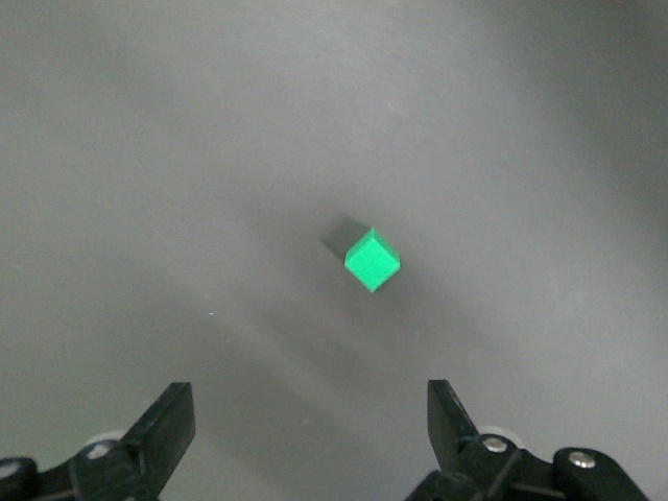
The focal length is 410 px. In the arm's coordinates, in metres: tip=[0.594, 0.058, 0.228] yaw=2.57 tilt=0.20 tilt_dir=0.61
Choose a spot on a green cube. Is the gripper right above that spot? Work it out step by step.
Green cube: at (372, 260)
Going straight down, the gripper lands at: (344, 254)
Gap right in the image ≈ 0.026 m
Gap up in the image ≈ 0.005 m
Image right, in the arm's axes = (cos(yaw), sin(yaw)) = (cos(2.57), sin(2.57)) = (-0.841, 0.541)
Image up, in the arm's axes = (-sin(yaw), cos(yaw)) = (-0.541, -0.841)
Move = gap right · image right + gap up · image up = 0.026 · (-0.841, 0.541) + 0.005 · (-0.541, -0.841) = (-0.025, 0.010) m
Goal = tip + move = (0.594, 0.058) + (-0.025, 0.010) = (0.569, 0.068) m
Distance to move = √((-0.025)² + 0.010²) = 0.027 m
Lined up (within 0.02 m)? 0.027 ≥ 0.02, so no
